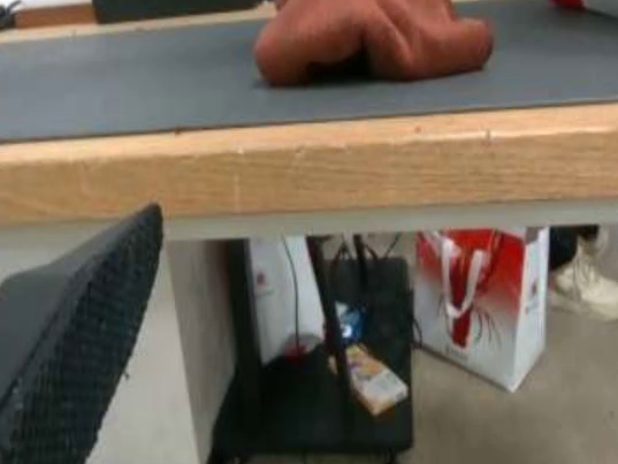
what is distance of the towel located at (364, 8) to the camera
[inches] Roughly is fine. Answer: Approximately 12in.
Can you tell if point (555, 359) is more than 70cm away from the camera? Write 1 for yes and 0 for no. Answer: 1
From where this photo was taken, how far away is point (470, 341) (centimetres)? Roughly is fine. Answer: 141cm from the camera.
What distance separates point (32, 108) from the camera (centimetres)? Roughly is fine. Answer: It's 34cm away.
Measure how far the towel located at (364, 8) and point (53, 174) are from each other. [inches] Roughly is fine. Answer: Around 6in, point to point.
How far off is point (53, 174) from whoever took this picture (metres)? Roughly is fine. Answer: The depth is 0.25m.
